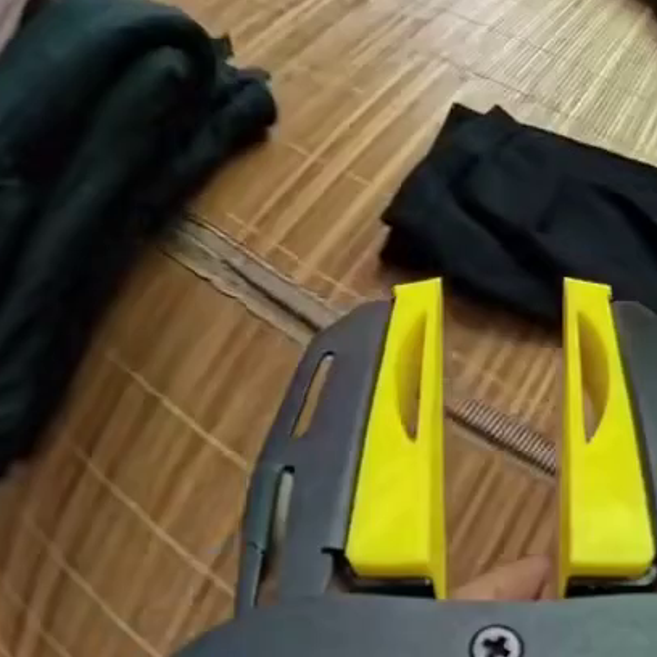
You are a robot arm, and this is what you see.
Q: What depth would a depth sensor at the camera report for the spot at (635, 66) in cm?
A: 25.3 cm.
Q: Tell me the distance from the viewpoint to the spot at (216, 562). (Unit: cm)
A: 21.7 cm.
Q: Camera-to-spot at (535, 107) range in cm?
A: 25.6 cm.
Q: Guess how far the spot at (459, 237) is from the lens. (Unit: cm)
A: 22.7 cm.
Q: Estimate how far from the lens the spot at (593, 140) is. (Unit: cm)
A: 23.8 cm.
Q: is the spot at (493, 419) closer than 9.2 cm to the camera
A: No.
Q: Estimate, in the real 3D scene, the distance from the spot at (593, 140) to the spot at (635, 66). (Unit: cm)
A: 10.3 cm.
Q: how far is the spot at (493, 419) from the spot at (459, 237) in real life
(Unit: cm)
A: 9.6 cm.
